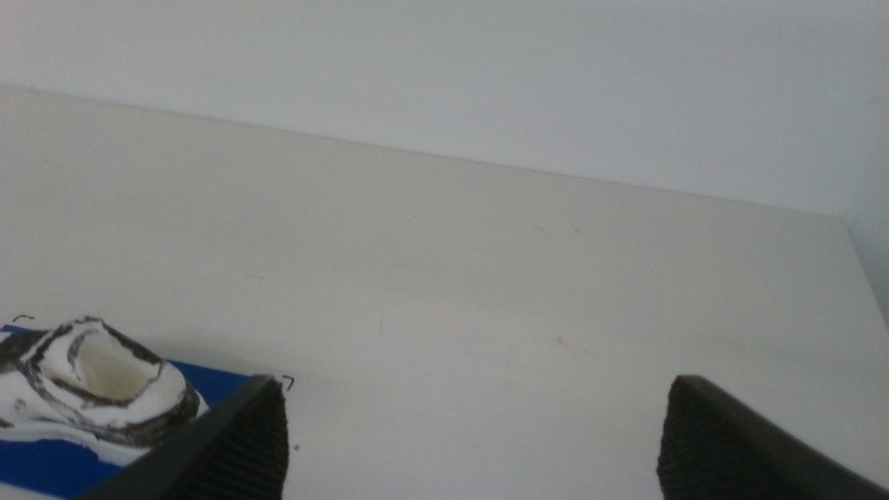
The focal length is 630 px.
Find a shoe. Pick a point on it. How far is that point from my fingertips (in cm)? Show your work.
Where the fingertips would meet: pixel (474, 422), depth: about 11.9 cm
Shoe: pixel (93, 395), depth: about 32.2 cm
Ahead = object depth - fingertip depth = 32.2 - 11.9 = 20.3 cm
Right of the fingertips: about -18.2 cm
Down from the fingertips: about 4.0 cm
Straight-line distance = sqrt(ahead^2 + right^2 + down^2) = sqrt(20.3^2 + (-18.2)^2 + 4.0^2) = 27.6 cm
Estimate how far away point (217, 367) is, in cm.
41.1
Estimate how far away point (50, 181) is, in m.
0.599
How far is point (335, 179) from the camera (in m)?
0.602
